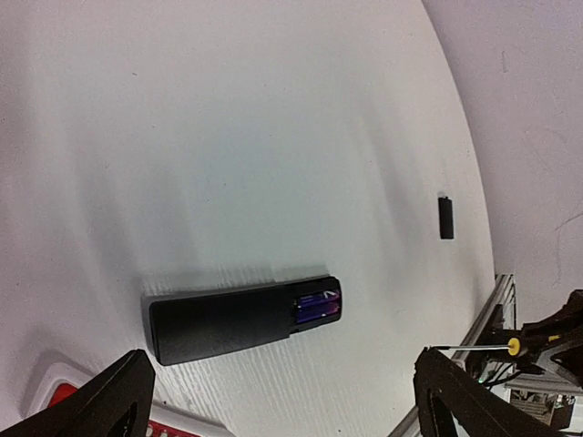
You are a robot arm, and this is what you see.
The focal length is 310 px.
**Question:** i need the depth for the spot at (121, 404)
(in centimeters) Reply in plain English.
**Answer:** Close to 7.1 centimeters.

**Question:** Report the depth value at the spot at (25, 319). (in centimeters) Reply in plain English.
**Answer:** The camera is 12.1 centimeters from the spot at (25, 319).

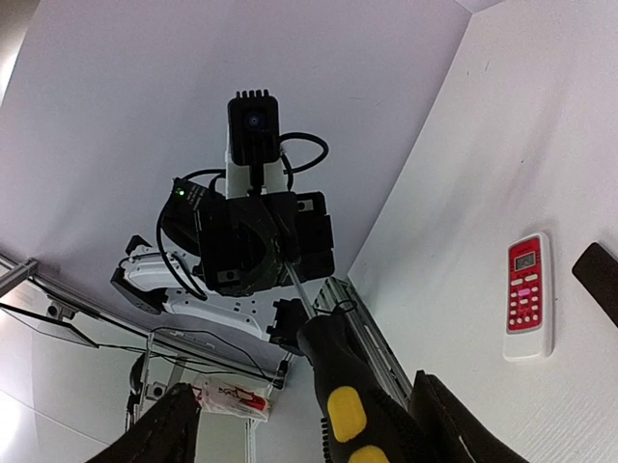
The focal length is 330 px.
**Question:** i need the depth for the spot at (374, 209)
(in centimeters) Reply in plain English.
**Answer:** Close to 73.8 centimeters.

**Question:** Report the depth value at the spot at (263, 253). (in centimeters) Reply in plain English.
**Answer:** The camera is 22.3 centimeters from the spot at (263, 253).

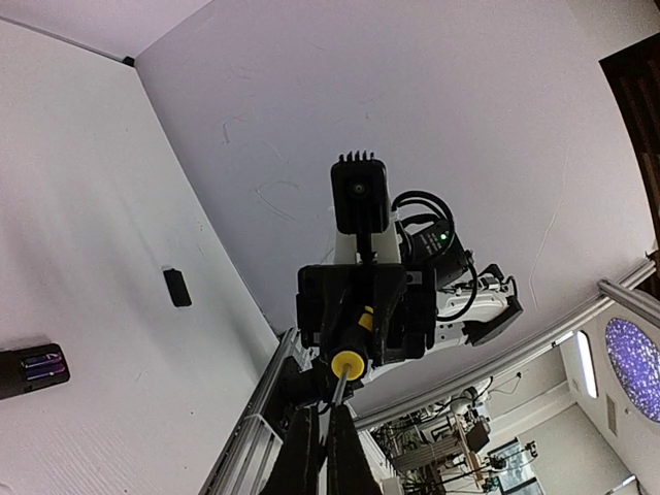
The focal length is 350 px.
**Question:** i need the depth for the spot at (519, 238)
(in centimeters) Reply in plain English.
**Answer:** Close to 67.7 centimeters.

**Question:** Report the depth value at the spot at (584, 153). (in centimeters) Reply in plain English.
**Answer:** The camera is 61.8 centimeters from the spot at (584, 153).

